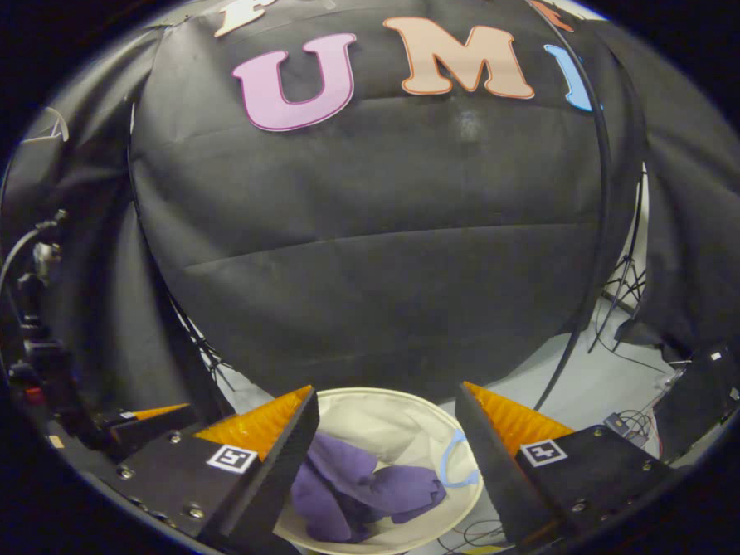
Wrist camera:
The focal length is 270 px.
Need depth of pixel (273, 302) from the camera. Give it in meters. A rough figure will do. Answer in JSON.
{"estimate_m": 0.62}

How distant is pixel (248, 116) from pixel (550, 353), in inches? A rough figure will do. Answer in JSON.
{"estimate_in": 62}

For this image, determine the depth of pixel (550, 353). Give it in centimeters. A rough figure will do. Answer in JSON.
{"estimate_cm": 105}

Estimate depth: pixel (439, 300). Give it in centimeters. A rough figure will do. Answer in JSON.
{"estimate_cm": 65}

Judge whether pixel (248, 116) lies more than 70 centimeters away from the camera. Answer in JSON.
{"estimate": false}

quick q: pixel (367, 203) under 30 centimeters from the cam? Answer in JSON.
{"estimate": false}

